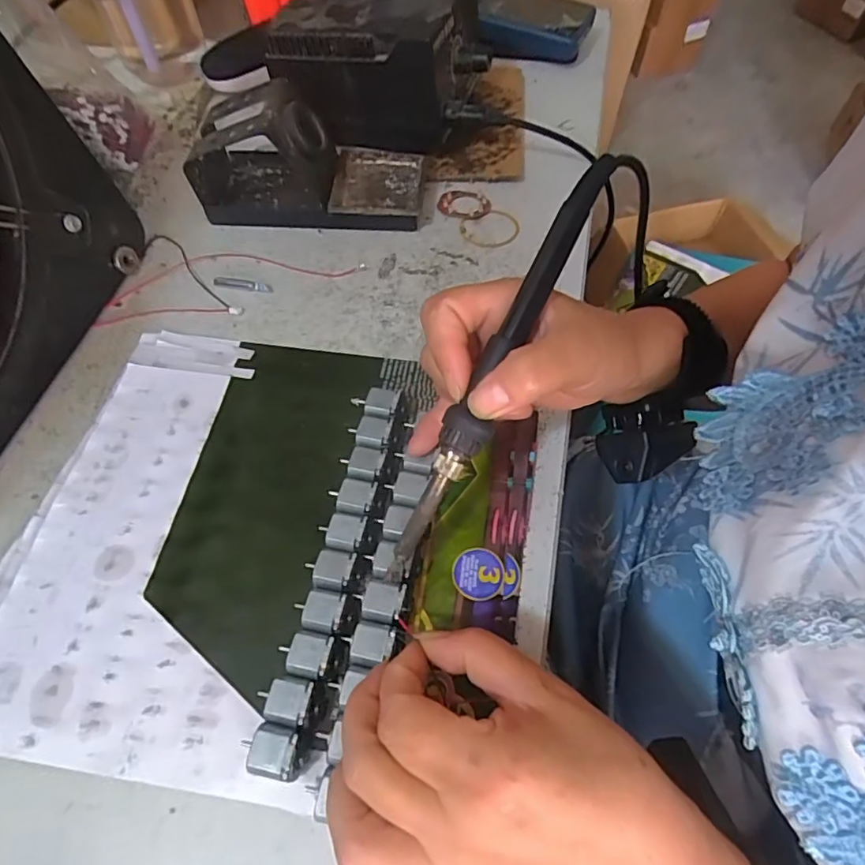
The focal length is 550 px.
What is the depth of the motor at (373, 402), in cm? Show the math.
Endpoints: (352, 398), (398, 407)
Real size ~ 2.7 cm
Size in pixels = sqrt((398 - 352)**2 + (407 - 398)**2) = 47 px
Depth = focal length * real size / size in pixels = 550 * 2.7 / 47 = 31.6 cm
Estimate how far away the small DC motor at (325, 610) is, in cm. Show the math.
Endpoints: (301, 611), (356, 611)
Real size ~ 2.6 cm
Size in pixels = 356 - 301 = 55 px
Depth = focal length * real size / size in pixels = 550 * 2.6 / 55 = 26.0 cm
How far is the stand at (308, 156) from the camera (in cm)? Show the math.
Endpoints: (183, 163), (422, 170)
Real size ~ 17.6 cm
Size in pixels = sqrt((422 - 183)**2 + (170 - 163)**2) = 239 px
Depth = focal length * real size / size in pixels = 550 * 17.6 / 239 = 40.5 cm
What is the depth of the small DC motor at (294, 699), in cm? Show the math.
Endpoints: (266, 695), (319, 709)
Real size ~ 2.4 cm
Size in pixels = sqrt((319 - 266)**2 + (709 - 695)**2) = 55 px
Depth = focal length * real size / size in pixels = 550 * 2.4 / 55 = 24.0 cm
